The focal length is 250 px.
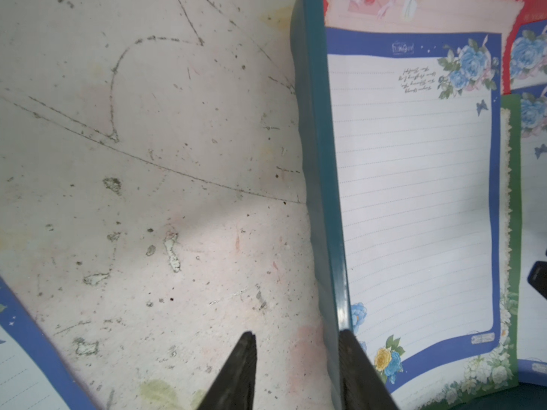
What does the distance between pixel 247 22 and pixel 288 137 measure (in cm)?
6.9

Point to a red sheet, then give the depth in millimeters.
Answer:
(421, 8), 158 millimeters

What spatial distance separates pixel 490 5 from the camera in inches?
6.56

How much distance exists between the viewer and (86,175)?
148mm

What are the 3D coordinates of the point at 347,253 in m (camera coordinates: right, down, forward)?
(0.051, 0.031, 0.167)

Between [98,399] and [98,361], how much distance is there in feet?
0.071

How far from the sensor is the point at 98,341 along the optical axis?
0.513ft

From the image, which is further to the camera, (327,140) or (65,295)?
(65,295)

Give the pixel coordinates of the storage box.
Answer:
(316, 179)

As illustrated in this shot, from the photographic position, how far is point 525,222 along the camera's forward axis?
0.198 metres

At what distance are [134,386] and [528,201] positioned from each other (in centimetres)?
32.3

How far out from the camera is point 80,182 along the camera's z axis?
0.147m

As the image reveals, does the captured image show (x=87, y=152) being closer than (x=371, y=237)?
Yes

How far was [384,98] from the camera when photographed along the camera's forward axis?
16.7 cm

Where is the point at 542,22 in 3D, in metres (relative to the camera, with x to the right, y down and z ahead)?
(0.210, -0.134, 0.176)

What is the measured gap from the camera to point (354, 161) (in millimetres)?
165

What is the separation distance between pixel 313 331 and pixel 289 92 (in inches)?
6.30

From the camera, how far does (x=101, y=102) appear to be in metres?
0.146

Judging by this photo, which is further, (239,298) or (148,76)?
(239,298)
